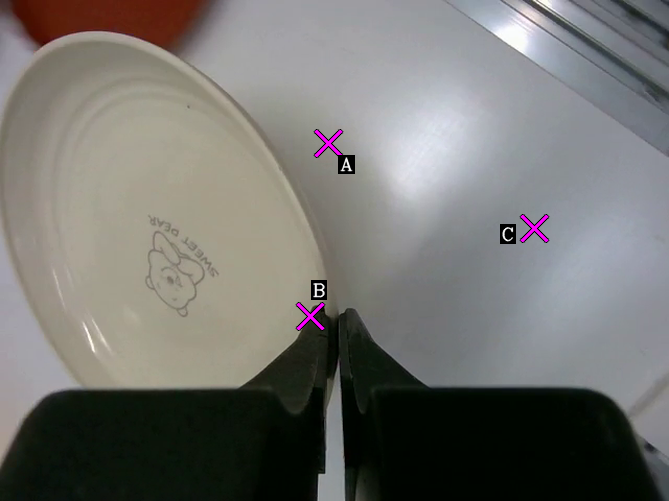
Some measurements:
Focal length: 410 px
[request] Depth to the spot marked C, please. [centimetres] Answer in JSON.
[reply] {"result_cm": 23.4}
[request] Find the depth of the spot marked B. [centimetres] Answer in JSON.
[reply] {"result_cm": 13.1}
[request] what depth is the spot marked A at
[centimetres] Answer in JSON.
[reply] {"result_cm": 25.8}
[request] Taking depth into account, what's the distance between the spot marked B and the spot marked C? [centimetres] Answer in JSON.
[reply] {"result_cm": 16.2}
